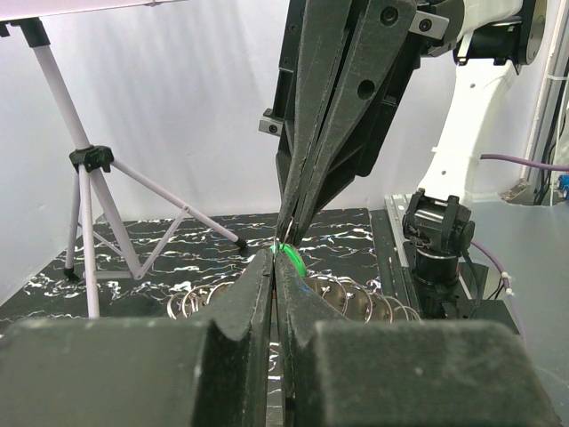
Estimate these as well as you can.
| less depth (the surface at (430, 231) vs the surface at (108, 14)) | surface at (430, 231) |
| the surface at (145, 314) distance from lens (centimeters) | 57.9 |
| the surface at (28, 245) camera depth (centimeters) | 73.0 |
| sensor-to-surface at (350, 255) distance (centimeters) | 64.3 |
